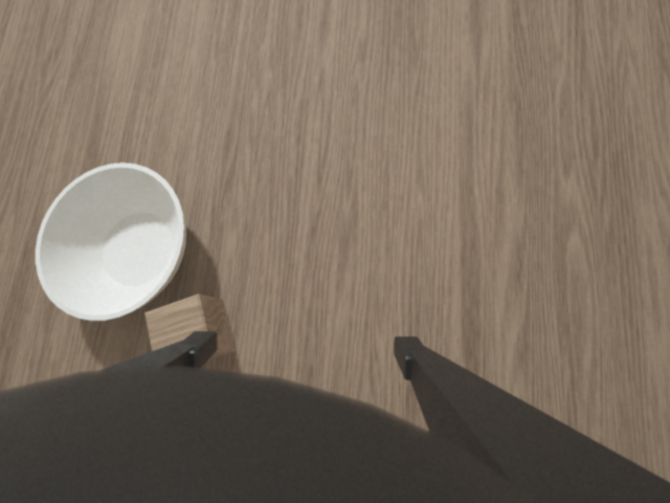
What distance separates the block at pixel 190,320 from the camera? Answer in cm. Just the number.
Answer: 21.6
What distance separates the bowl at pixel 110,242 from the camera? Answer in cm. Just the number.
Answer: 26.8
What distance separates the spot at pixel 81,260 from the camera? Answer in cm. Just the number.
Answer: 26.0
What distance separates the spot at pixel 307,230 from the camera? Answer in cm. Just the number.
Answer: 25.4
What distance separates the spot at pixel 247,209 from the camera? Answer in cm. Just the number.
Answer: 26.4
What distance separates the spot at pixel 2,365 from the camera? Answer in cm. Just the number.
Answer: 26.4
